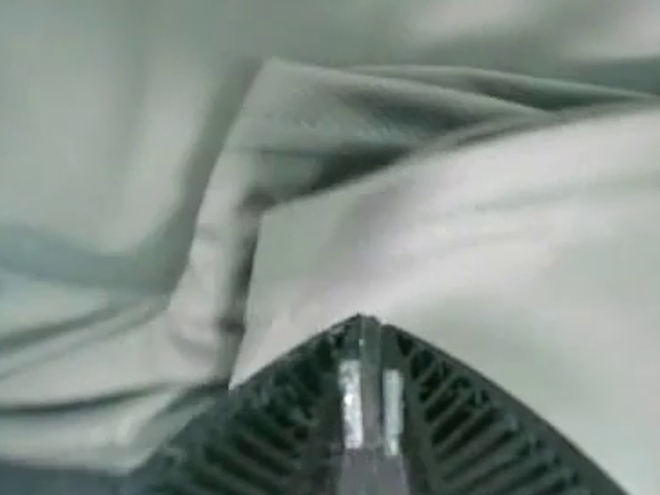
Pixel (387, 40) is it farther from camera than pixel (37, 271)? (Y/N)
N
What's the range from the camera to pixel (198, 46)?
16.8 cm
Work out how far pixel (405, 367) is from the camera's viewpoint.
11.9 cm
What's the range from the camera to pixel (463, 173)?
14.9 cm
